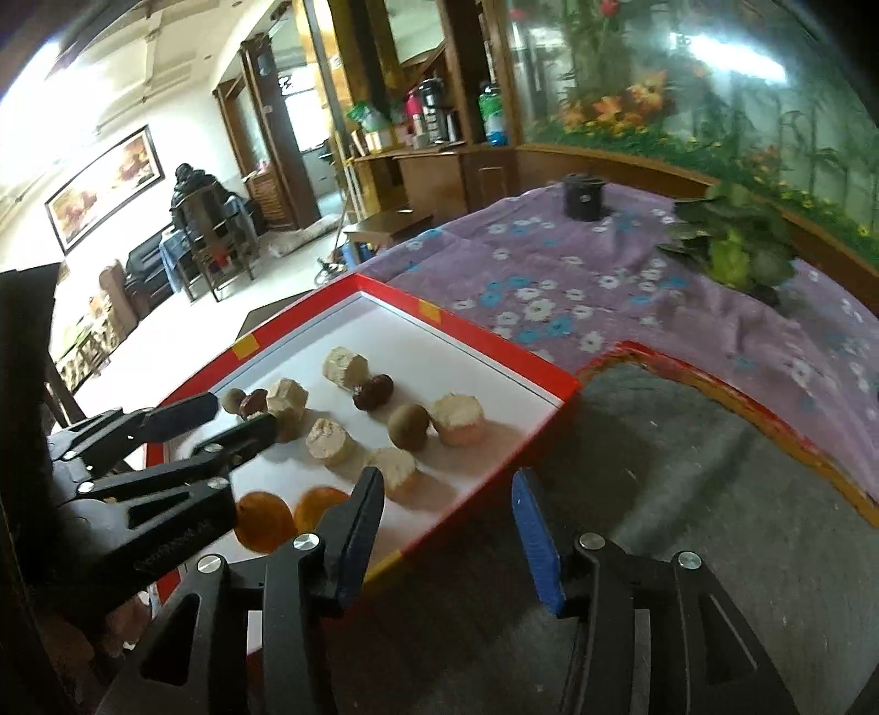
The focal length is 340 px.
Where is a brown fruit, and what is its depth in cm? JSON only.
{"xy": [410, 425], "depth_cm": 17.9}
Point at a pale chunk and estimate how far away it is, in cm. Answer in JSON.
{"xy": [459, 418], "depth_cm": 17.9}
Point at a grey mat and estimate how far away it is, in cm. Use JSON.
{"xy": [687, 468], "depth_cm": 15.0}
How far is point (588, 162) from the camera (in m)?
0.972
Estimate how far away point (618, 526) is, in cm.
14.2
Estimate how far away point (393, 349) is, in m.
0.263
